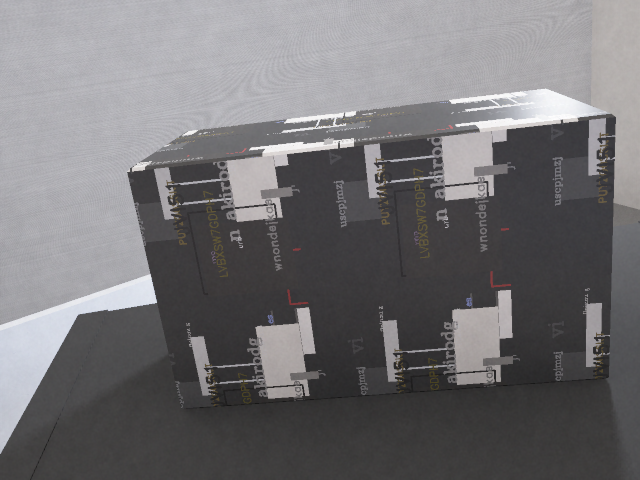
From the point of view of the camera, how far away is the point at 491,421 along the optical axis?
16.7 cm

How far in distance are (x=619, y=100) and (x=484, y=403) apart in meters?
3.943

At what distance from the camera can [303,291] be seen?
175mm

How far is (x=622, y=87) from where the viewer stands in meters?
3.595

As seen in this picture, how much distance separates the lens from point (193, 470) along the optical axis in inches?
6.43

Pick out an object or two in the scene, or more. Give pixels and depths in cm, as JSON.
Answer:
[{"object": "box", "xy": [384, 250], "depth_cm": 16.9}]

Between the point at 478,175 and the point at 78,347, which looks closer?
the point at 478,175

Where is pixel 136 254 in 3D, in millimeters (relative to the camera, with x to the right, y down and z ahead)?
(-897, 71, 3071)

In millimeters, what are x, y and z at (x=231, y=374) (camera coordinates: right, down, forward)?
(-26, 40, 185)

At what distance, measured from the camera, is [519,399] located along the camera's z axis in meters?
0.175

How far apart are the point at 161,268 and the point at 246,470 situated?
59 mm

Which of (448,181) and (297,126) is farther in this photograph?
(297,126)

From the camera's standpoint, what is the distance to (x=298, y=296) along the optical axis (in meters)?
0.175

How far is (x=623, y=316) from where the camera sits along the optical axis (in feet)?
0.692

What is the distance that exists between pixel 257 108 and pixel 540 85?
171.6 centimetres

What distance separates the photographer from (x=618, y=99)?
3.641m

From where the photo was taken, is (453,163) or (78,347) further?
(78,347)
